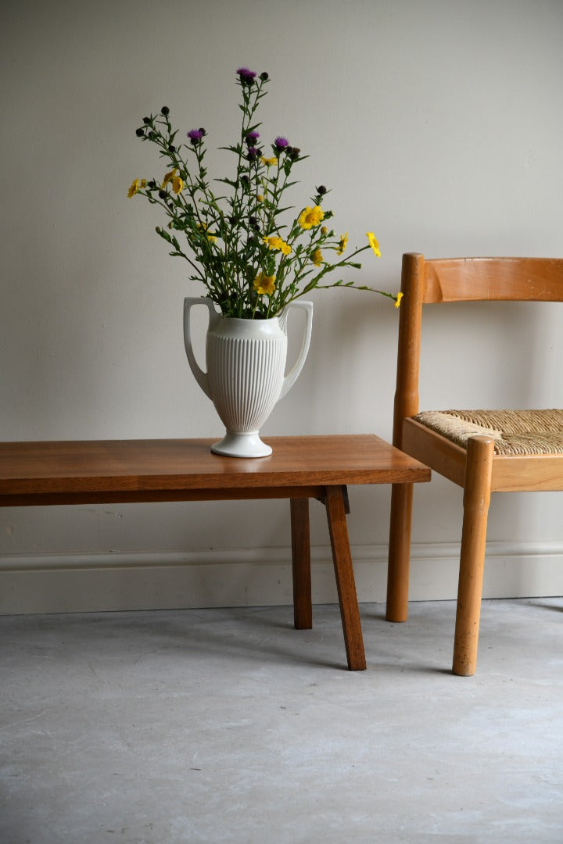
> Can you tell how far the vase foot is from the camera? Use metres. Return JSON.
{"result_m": 2.69}
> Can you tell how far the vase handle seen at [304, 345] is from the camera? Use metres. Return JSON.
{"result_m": 2.72}
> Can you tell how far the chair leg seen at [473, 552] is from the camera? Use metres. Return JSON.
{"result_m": 2.63}
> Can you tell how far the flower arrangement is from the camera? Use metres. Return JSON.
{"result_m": 2.55}
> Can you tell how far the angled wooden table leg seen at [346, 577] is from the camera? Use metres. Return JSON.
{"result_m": 2.67}
